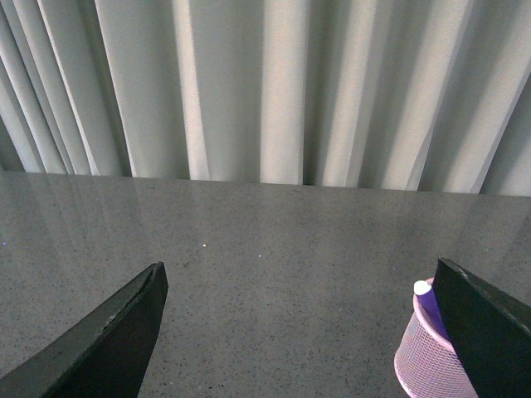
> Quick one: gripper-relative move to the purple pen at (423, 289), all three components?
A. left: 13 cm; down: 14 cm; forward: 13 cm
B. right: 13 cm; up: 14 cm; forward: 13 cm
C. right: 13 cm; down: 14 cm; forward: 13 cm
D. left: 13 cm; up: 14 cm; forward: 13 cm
C.
